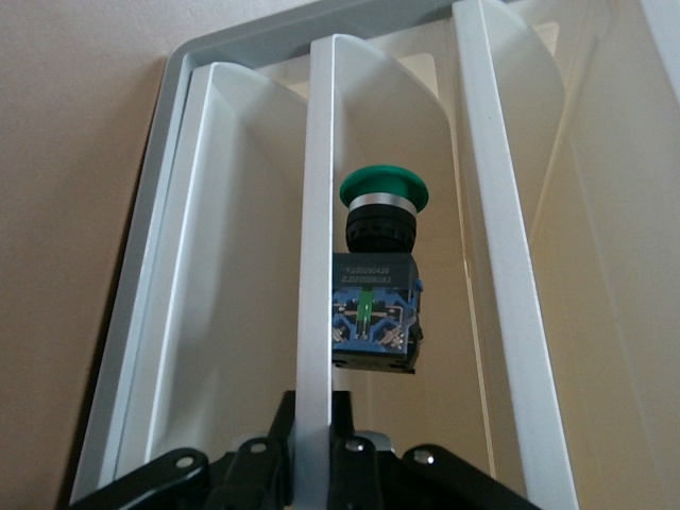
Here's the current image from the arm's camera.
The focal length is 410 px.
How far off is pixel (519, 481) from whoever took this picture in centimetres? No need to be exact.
11

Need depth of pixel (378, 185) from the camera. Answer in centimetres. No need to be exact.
17

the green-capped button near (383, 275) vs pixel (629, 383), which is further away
pixel (629, 383)

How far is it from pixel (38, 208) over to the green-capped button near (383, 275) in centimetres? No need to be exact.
12

